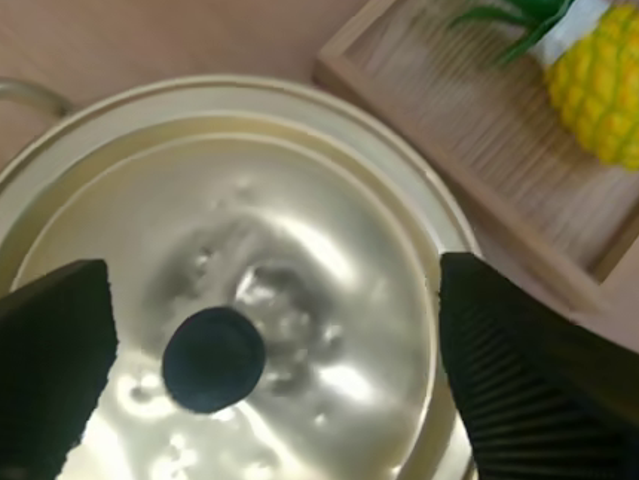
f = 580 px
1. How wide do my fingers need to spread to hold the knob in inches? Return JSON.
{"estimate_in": 1.1}
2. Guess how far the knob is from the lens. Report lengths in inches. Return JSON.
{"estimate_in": 5.8}
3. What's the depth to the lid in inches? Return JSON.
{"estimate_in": 7.2}
